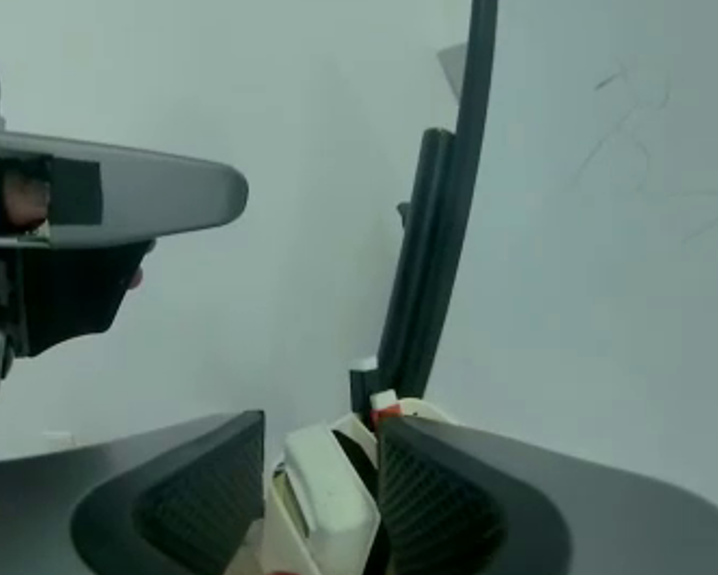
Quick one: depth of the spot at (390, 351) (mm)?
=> Roughly 208 mm from the viewpoint.
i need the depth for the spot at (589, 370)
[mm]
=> Looks like 125 mm.
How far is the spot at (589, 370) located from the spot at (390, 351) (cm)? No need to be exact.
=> Looks like 11 cm.
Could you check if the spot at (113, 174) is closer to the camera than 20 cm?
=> yes
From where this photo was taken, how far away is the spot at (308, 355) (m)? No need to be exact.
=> Around 0.88 m.
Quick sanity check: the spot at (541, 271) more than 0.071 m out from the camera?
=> yes
